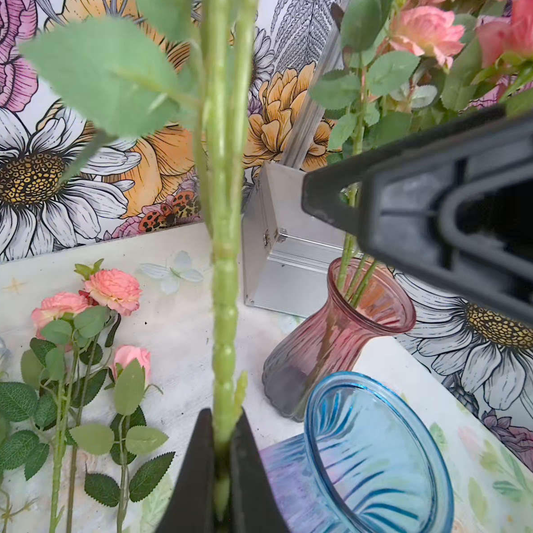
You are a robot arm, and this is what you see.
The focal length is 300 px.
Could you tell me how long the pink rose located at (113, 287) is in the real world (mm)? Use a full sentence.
Based on the photo, the length of the pink rose located at (113, 287) is estimated at 74 mm.
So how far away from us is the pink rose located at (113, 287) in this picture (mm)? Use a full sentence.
Seen from the camera, the pink rose located at (113, 287) lies at a depth of 413 mm.
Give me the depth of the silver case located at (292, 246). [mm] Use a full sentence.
The depth of the silver case located at (292, 246) is 476 mm.
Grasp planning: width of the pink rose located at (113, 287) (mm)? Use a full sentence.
The pink rose located at (113, 287) is roughly 49 mm across.
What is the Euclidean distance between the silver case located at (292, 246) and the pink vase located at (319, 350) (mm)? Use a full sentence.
From the silver case located at (292, 246) to the pink vase located at (319, 350) it is 161 mm.
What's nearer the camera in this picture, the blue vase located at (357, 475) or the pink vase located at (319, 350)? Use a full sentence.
In this photo, of the blue vase located at (357, 475) and the pink vase located at (319, 350), the one closer to the camera is the blue vase.
